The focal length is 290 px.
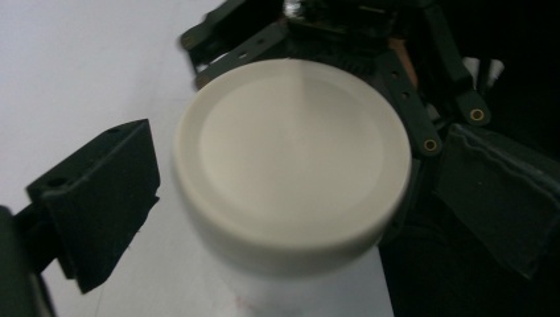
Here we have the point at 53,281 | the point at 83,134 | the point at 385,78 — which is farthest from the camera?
the point at 83,134

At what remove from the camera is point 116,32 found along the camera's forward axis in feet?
1.173

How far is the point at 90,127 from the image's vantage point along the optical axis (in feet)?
0.892

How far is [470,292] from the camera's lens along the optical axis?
20.9 centimetres

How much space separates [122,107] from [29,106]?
88mm

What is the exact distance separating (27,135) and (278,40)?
10.12 inches

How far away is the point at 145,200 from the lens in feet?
0.254

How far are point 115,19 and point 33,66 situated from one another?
0.116 metres

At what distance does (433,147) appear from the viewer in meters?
0.140

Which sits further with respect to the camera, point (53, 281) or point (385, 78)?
point (53, 281)

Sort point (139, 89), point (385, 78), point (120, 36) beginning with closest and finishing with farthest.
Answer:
point (385, 78), point (139, 89), point (120, 36)

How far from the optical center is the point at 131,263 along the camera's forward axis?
20.7cm

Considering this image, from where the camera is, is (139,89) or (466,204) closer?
(466,204)

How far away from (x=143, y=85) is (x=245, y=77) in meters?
0.231

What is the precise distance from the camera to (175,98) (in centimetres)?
30.1

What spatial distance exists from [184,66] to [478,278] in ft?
1.135

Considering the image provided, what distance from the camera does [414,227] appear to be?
235 mm

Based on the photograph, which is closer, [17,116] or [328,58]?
[328,58]

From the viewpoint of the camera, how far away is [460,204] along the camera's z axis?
75 millimetres

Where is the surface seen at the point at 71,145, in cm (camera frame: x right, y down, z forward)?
(-18.8, -1.1, 25.8)

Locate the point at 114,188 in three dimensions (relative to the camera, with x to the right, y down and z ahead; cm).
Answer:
(-3.8, 0.7, 6.5)

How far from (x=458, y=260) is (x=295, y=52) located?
0.662 feet

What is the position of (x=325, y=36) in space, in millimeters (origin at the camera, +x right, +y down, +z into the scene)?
(25, -66, 154)
